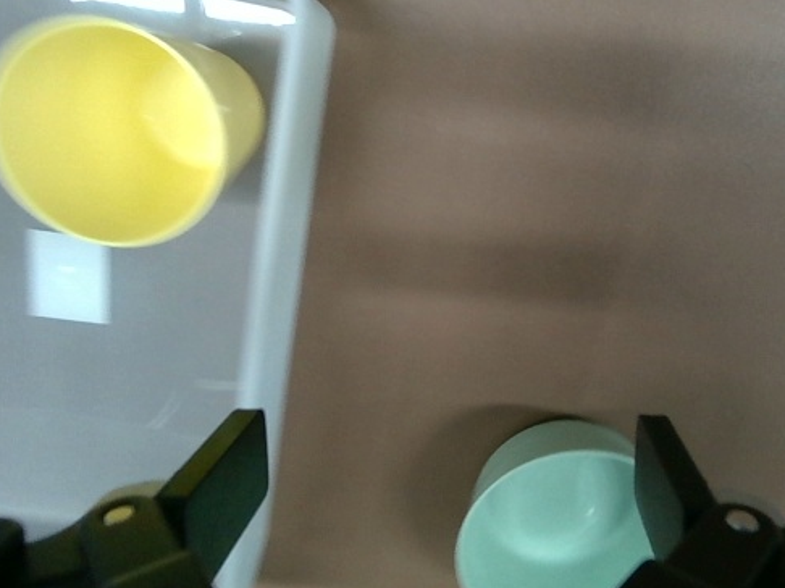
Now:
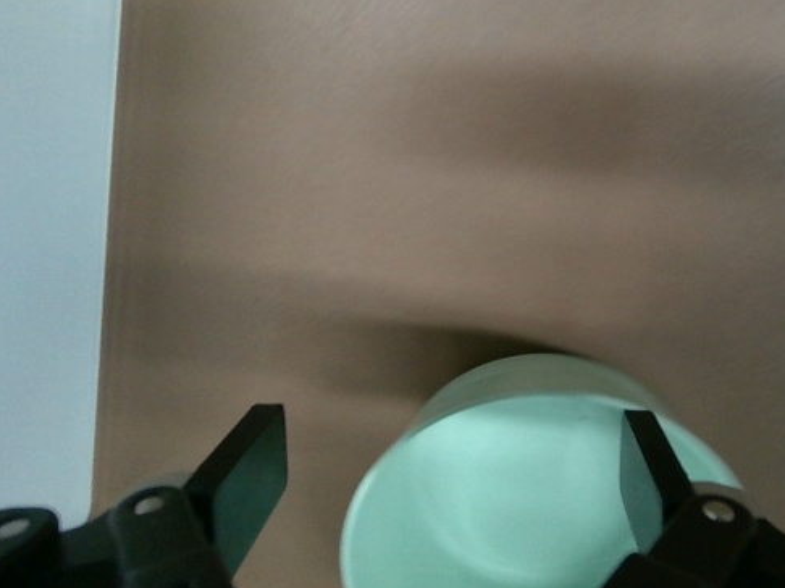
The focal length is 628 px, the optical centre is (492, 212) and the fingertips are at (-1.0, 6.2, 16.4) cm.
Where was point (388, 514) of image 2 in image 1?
[480, 531]
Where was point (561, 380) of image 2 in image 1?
[580, 439]
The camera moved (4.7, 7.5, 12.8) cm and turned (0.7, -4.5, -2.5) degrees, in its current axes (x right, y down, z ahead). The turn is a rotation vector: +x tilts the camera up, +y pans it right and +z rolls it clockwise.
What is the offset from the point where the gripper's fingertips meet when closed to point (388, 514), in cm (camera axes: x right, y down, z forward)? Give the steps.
In image 1: (480, 531)
Lens distortion: small
Without the rotation = (480, 531) rotated by (-0.7, 4.5, 2.5) degrees = (515, 541)
Disparity in x = 515 − 388 = 127 px
Pixels from centre = 515 − 492 = 23 px
Depth = (focal length × move right − pixels from centre × move ahead) ÷ disparity = (628 × 4.7 − 23 × 12.8) ÷ 127 = (2951.6 − 294.4) ÷ 127 = 2657.2 ÷ 127 = 20.9 cm
Right of the camera ≈ -3.5 cm
Down from the camera ≈ 10.2 cm
Offset = (right, down, depth) − fingertips = (-3.5, 10.2, 20.9) − (-1.0, 6.2, 16.4) = (-2.5, 4.0, 4.5) cm
Between the fingers? no
